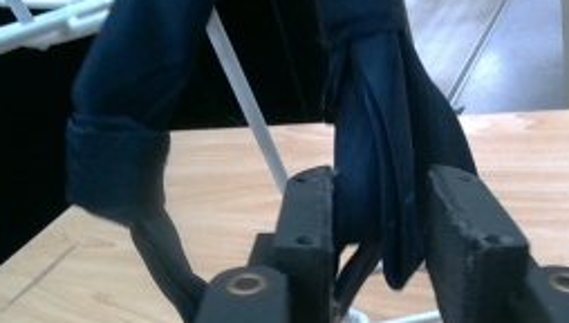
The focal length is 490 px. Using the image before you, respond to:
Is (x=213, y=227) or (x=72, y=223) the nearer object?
(x=213, y=227)

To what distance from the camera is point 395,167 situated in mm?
94

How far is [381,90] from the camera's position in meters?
0.092

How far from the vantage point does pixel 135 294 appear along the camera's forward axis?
37.6 centimetres

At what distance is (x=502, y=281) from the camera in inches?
2.79

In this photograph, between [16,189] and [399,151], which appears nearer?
[399,151]

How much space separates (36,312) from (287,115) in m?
1.116

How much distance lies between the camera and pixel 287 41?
52.59 inches

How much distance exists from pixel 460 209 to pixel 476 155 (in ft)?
0.998

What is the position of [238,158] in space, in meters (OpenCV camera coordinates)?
(-0.045, -0.003, 0.504)

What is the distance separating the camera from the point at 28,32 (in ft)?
0.466

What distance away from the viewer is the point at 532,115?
37.7cm

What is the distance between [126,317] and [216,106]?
1186 millimetres

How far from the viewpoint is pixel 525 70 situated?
172.9cm

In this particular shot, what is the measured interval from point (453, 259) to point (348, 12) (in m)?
0.049

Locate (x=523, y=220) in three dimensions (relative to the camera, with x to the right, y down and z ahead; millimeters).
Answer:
(149, 37, 287)

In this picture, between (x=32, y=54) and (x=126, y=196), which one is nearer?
(x=126, y=196)
